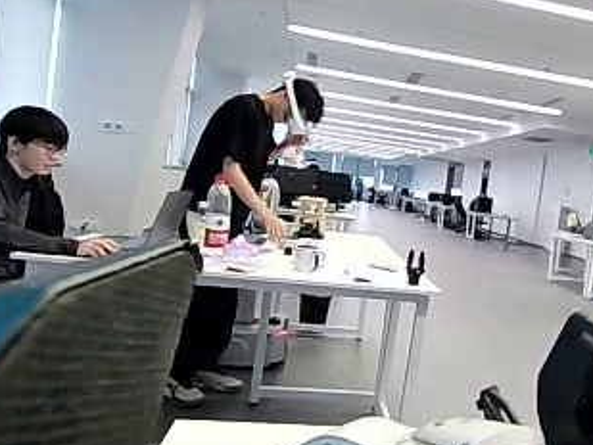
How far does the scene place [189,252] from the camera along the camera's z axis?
10.1 centimetres

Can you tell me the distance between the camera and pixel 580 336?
187mm

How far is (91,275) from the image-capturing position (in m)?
0.076

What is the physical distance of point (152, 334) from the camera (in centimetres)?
8.9

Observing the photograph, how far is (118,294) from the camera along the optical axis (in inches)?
3.15

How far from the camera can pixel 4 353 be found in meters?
0.063

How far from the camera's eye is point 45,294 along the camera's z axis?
0.230ft
